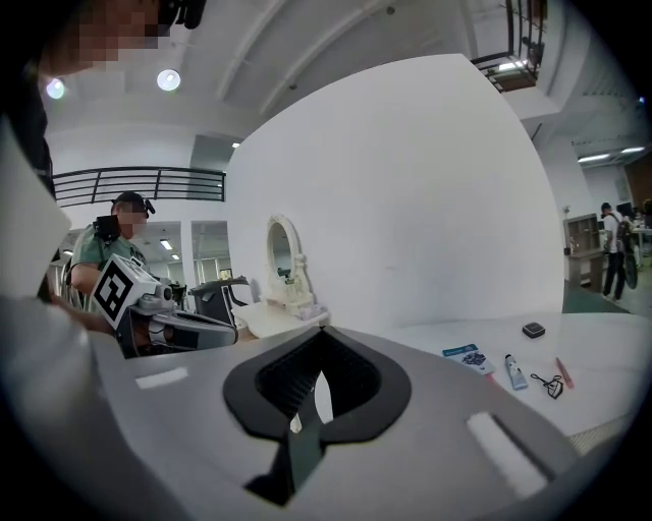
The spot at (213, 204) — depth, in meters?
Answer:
That's 2.981 meters.
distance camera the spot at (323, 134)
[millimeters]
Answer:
922 millimeters from the camera.
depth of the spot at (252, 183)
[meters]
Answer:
About 1.832 meters.
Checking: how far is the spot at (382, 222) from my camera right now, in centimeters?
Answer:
Around 72.4 centimeters.
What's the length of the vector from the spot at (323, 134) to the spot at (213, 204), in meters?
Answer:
Straight line: 3.297 meters.
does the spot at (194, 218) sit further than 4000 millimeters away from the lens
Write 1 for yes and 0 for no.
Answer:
0
